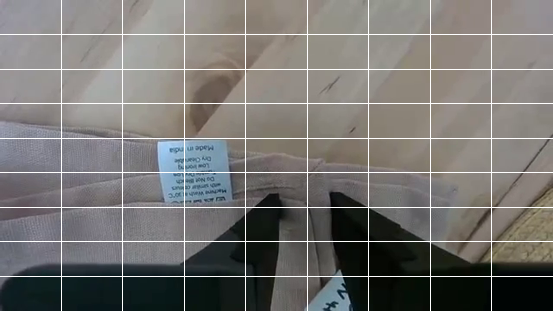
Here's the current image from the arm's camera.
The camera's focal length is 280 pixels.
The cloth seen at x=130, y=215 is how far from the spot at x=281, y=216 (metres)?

Around 0.060 m.

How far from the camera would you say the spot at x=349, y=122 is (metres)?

It's 0.113 m away.

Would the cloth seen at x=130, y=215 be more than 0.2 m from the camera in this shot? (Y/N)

N

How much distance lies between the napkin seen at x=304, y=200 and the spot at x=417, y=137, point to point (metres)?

About 0.054 m.

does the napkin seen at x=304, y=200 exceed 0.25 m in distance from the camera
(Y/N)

N

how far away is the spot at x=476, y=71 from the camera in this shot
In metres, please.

About 0.114 m from the camera.

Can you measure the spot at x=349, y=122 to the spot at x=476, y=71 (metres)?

About 0.057 m.

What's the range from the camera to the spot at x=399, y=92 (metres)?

Depth: 0.113 m.

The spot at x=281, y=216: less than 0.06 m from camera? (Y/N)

N

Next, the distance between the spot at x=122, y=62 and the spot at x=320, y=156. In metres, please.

roughly 0.086 m

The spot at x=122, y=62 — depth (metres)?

I'd say 0.108 m.

